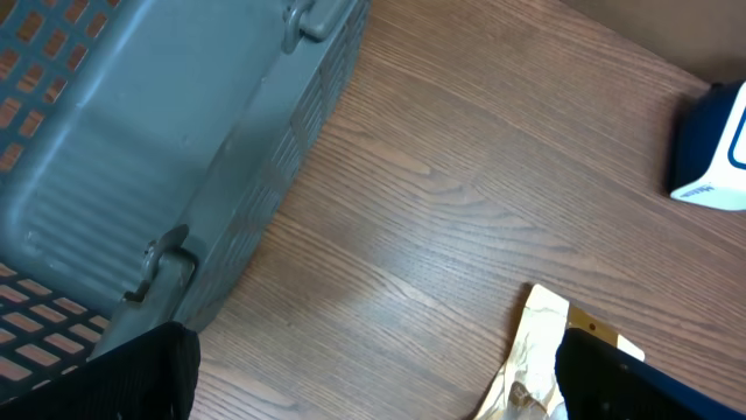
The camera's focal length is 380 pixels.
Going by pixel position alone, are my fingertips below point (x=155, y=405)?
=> No.
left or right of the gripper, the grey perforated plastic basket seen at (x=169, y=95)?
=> left
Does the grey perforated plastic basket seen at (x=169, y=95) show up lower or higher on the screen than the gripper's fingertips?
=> Higher.
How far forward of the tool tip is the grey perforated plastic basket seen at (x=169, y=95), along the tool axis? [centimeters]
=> 34.2 cm forward.
